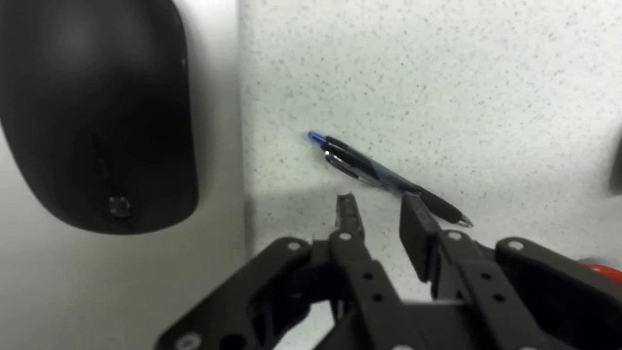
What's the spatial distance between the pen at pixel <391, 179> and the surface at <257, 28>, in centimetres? 11.7 cm or so.
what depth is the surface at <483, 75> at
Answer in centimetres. Somewhere near 20.1 cm.
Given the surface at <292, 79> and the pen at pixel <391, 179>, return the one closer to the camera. Going with the surface at <292, 79>.
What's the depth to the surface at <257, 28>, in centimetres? I'd estimate 16.3 cm.
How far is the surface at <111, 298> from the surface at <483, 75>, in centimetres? I get 24.7 cm.
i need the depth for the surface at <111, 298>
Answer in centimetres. Roughly 20.5 cm.
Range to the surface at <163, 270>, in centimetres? It's about 20.4 cm away.
